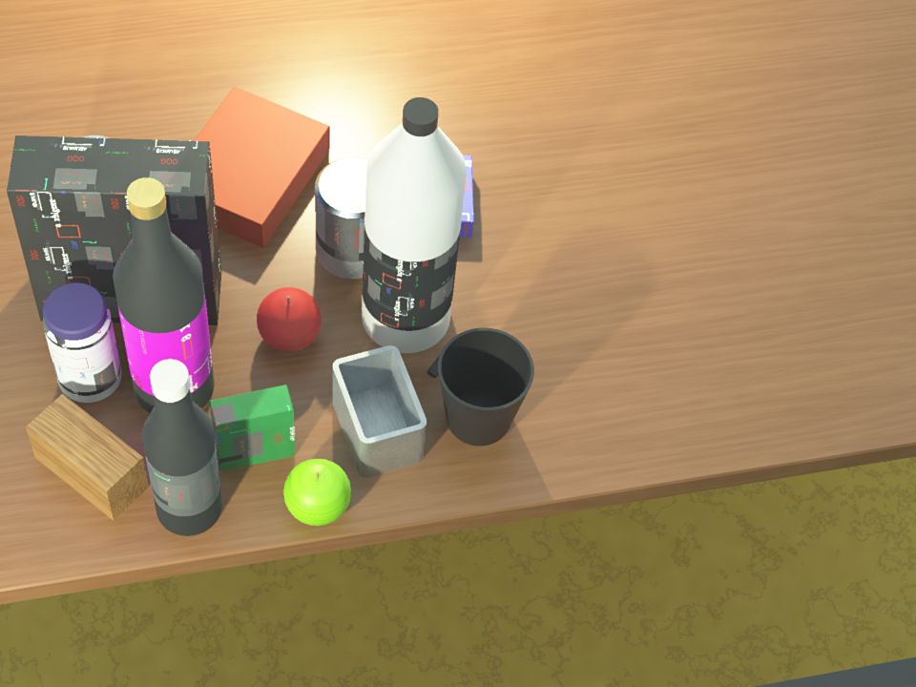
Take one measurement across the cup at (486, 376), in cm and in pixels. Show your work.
Real size ≈ 10.7 cm
Edge pixels: (478, 328), (498, 440)
Size in pixels = √((498 − 478)² + (440 − 328)²) = 114 px
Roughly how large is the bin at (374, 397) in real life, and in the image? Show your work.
Real size ≈ 11.2 cm
Edge pixels: (358, 354), (400, 467)
Size in pixels = √((400 − 358)² + (467 − 354)²) = 121 px
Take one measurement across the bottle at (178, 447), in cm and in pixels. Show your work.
Real size ≈ 5.8 cm
Edge pixels: (145, 452), (215, 443)
Size in pixels = √((215 − 145)² + (452 − 443)²) = 71 px
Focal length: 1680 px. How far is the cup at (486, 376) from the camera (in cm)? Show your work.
Distance from the camera = focal length × real size ÷ size in pixels = 1680 × 10.7 ÷ 114 = 157.7 cm
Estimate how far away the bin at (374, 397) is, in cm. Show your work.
Distance from the camera = focal length × real size ÷ size in pixels = 1680 × 11.2 ÷ 121 = 155.5 cm
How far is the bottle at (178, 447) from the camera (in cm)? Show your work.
Distance from the camera = focal length × real size ÷ size in pixels = 1680 × 5.8 ÷ 71 = 137.2 cm
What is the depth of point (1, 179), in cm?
172.2
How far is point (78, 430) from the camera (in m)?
1.51
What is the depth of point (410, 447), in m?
1.54
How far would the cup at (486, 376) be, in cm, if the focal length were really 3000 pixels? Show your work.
Distance from the camera = focal length × real size ÷ size in pixels = 3000 × 10.7 ÷ 114 = 281.6 cm
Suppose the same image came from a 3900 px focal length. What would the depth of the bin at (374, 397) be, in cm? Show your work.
Distance from the camera = focal length × real size ÷ size in pixels = 3900 × 11.2 ÷ 121 = 361.0 cm
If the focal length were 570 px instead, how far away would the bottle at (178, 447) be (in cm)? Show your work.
Distance from the camera = focal length × real size ÷ size in pixels = 570 × 5.8 ÷ 71 = 46.6 cm
